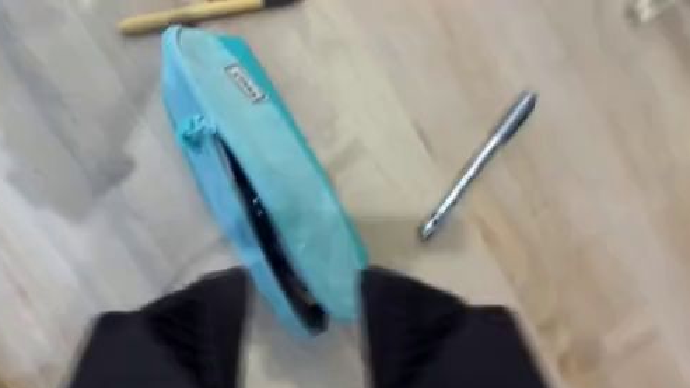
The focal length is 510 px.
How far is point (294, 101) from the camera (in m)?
0.41
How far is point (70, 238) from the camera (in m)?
0.41
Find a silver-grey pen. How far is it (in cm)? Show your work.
Location: (522, 107)
Endpoints: (421, 238), (534, 92)
Size in pixels = √((534 − 421)² + (238 − 92)²) = 185 px
True size ≈ 14.6 cm
Distance from the camera = focal length × true size ÷ size in pixels = 510 × 14.6 ÷ 185 = 40.2 cm
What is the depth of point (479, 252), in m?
0.42
